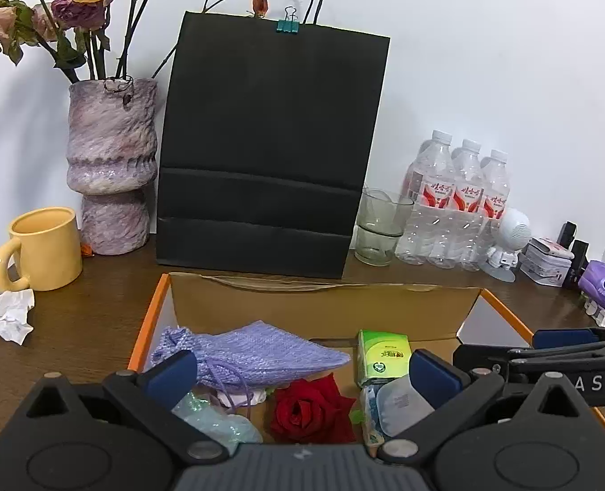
Depth reading at the matte black paper bag at pixel column 270, row 149? Report lengths in inches.
15.3 inches

When you look at this picture and think about how far things are from the camera, which would you say is nearer, the glossy yellow mug at pixel column 44, row 250 or the knitted lilac pouch at pixel column 252, row 353?
The knitted lilac pouch

Which of these is closer to the viewer: the cardboard box at pixel column 328, row 299 or the rough mauve vase at pixel column 113, row 167?
The cardboard box

Find the distance between the wooden counter at pixel column 82, row 310 and the camera. Report lengths in inches.
11.9 inches

How far does point column 399, row 343 lie from the point of view of this shot? Report lengths in inches.
11.9 inches

What distance is point column 101, row 169 from the camera at? Report lengths in inches.
14.0 inches

